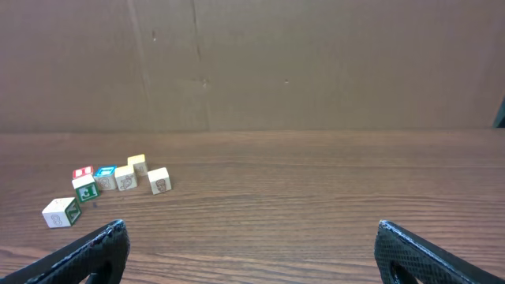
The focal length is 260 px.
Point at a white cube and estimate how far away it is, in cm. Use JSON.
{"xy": [158, 174], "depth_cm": 42.3}
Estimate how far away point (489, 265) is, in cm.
27.8
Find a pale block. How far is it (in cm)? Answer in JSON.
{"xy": [61, 212], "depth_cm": 35.3}
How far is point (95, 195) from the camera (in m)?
0.424
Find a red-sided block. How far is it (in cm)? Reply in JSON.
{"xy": [87, 170], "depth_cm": 44.6}
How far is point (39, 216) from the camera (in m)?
0.390
